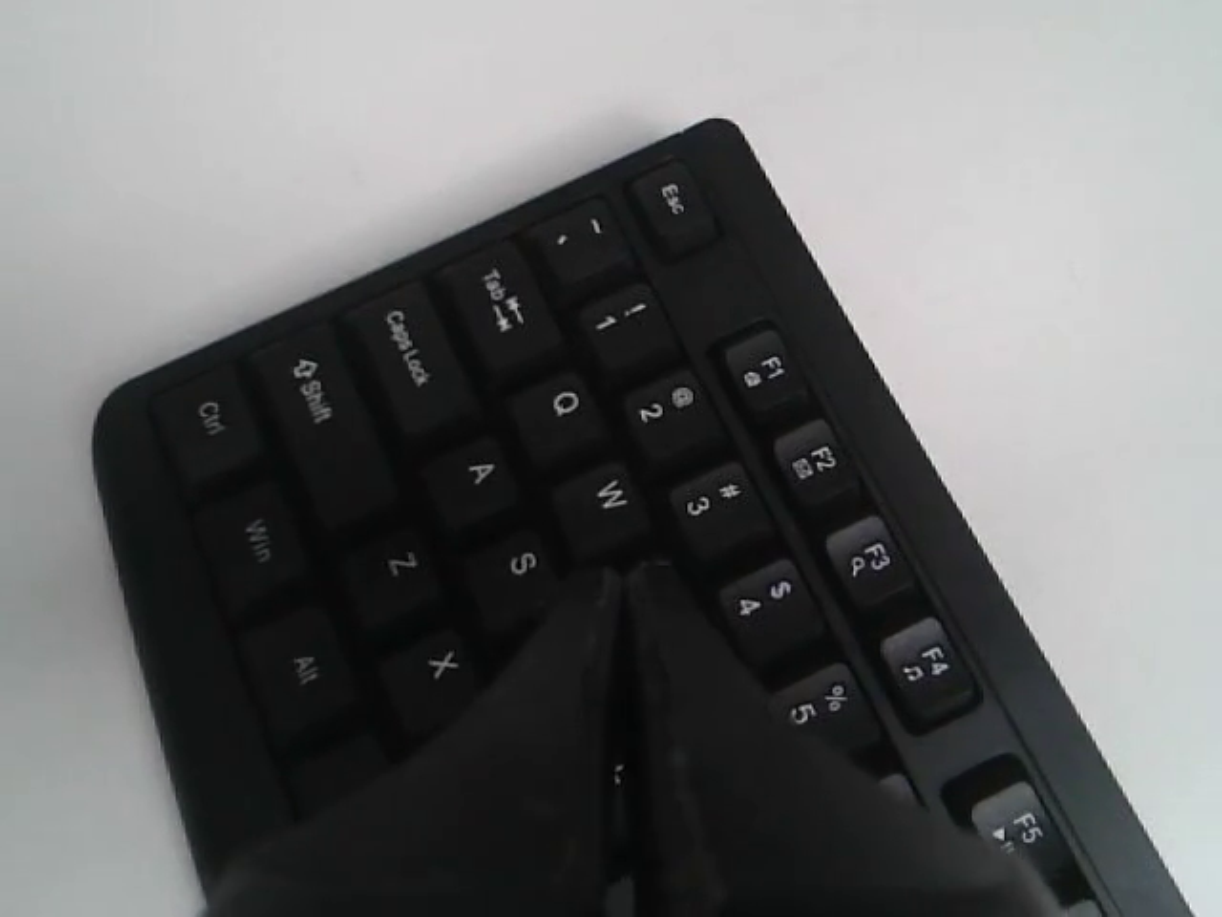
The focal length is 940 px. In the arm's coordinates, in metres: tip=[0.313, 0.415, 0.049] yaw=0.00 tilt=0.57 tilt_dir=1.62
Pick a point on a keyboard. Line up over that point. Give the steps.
Keyboard: pixel (621, 373)
Going straight down, the gripper lands at: (619, 664)
Offset right in the picture ≈ 0.000 m
Offset up in the picture ≈ 0.052 m
Picture right, in the arm's axes = (cos(yaw), sin(yaw)) = (cos(0.00), sin(0.00)) = (1.000, 0.000)
Picture up, in the arm's axes = (-sin(yaw), cos(yaw)) = (0.000, 1.000)
Move = offset right × picture right + offset up × picture up = 0.000 × (1.000, 0.000) + 0.052 × (0.000, 1.000) = (0.000, 0.052) m
Target = tip + move = (0.313, 0.415) + (0.000, 0.052) = (0.313, 0.467) m
Length of the move = √(0.000² + 0.052²) = 0.052 m
Lined up before moving (within 0.02 m)? 0.052 ≥ 0.02, so no
